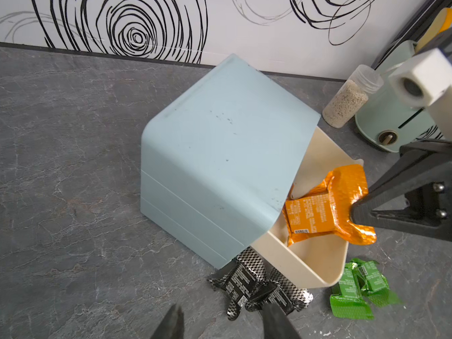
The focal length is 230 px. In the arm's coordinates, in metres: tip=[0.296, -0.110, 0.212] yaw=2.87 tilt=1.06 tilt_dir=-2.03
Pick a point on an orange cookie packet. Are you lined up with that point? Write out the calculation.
Orange cookie packet: pixel (321, 209)
Going straight down, the gripper lands at: (167, 329)
Error right in the picture ≈ 0.111 m
Error up in the picture ≈ 0.085 m
Picture right, in the arm's axes = (cos(yaw), sin(yaw)) = (cos(2.87), sin(2.87)) = (-0.963, 0.268)
Picture up, in the arm's axes = (-sin(yaw), cos(yaw)) = (-0.268, -0.963)
Move = error right × picture right + error up × picture up = 0.111 × (-0.963, 0.268) + 0.085 × (-0.268, -0.963) = (-0.130, -0.052) m
Goal = tip + move = (0.296, -0.110) + (-0.130, -0.052) = (0.166, -0.162) m
Length of the move = √((-0.130)² + (-0.052)²) = 0.140 m
Lined up (within 0.02 m)? 0.140 ≥ 0.02, so no
